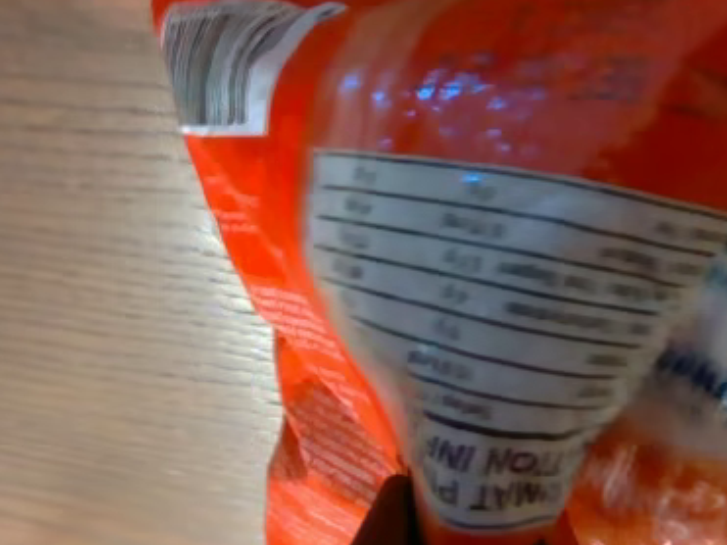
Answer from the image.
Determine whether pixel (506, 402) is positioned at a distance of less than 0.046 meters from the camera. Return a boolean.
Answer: false
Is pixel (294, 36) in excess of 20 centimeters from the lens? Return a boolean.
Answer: false
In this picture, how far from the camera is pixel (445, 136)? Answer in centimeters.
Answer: about 7.2 centimeters
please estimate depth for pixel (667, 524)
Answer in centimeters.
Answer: about 10.7 centimeters
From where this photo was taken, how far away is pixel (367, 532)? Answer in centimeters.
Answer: about 7.4 centimeters
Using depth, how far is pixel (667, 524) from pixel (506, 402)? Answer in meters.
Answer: about 0.062 meters
